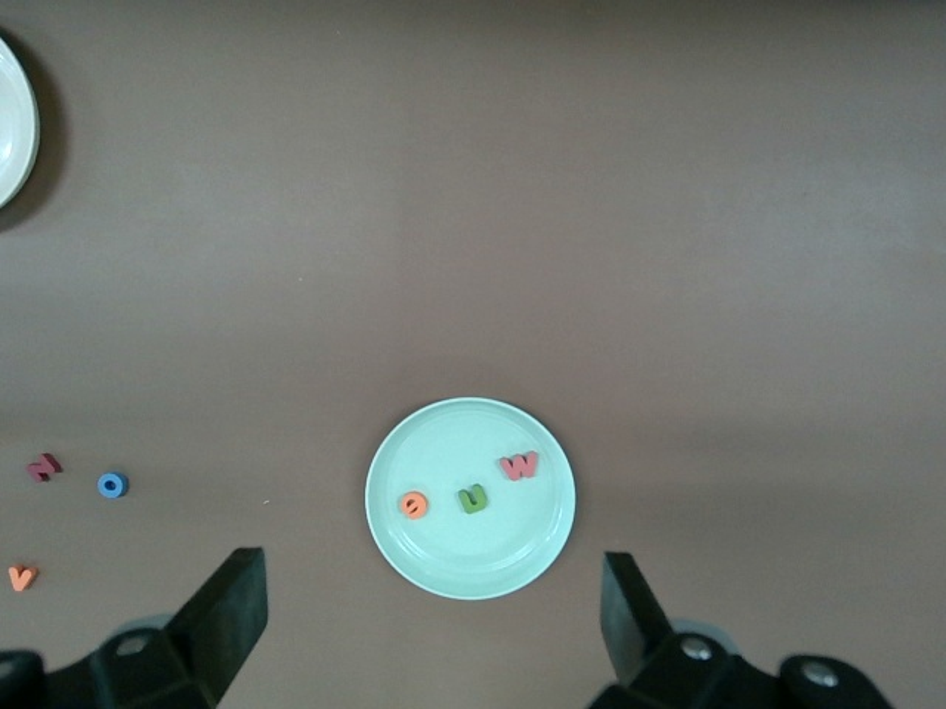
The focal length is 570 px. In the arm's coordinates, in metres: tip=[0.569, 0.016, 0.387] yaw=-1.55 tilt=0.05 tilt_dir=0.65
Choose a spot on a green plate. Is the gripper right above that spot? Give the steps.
Green plate: pixel (470, 569)
Going straight down, the gripper lands at: (472, 387)
Offset right in the image ≈ -0.004 m
Offset up in the image ≈ -0.180 m
Image right, in the arm's axes = (cos(yaw), sin(yaw)) = (cos(-1.55), sin(-1.55)) = (0.021, -1.000)
Image up, in the arm's axes = (-sin(yaw), cos(yaw)) = (1.000, 0.021)
Move = offset right * image right + offset up * image up = -0.004 * (0.021, -1.000) + (-0.180) * (1.000, 0.021) = (-0.180, 0.000) m
Target = tip + move = (0.569, 0.016) + (-0.180, 0.000) = (0.389, 0.016) m
Distance to move = sqrt((-0.180)^2 + 0.000^2) = 0.180 m
Lined up (within 0.02 m)? 0.180 >= 0.02, so no
